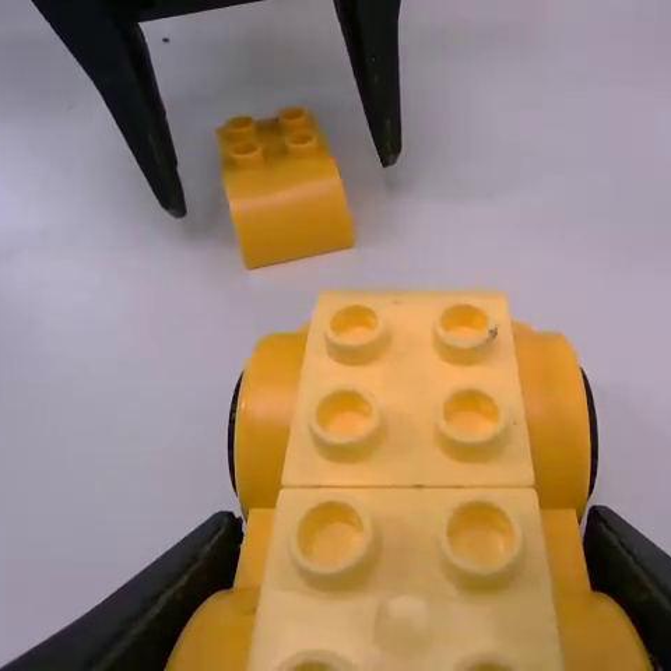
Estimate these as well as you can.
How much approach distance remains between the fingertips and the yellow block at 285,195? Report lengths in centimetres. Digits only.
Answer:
8.4
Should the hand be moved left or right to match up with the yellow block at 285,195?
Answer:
left
